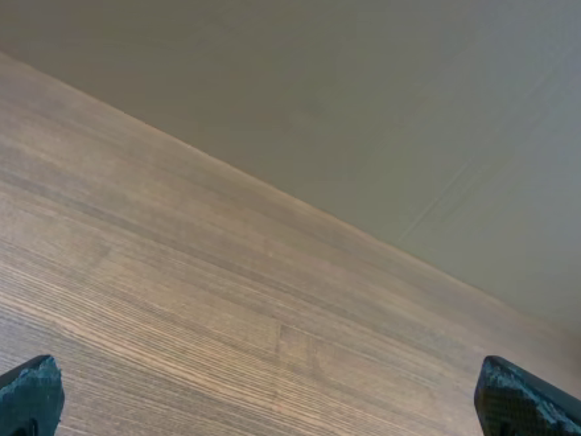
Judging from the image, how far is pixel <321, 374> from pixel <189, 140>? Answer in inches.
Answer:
Roughly 14.8 in
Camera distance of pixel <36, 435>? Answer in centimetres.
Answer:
Roughly 8.2 cm
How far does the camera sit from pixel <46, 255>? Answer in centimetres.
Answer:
Roughly 31.5 cm
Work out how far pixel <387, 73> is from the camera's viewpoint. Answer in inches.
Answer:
Roughly 21.3 in
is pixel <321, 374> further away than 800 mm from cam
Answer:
No
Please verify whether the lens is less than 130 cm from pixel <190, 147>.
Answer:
Yes
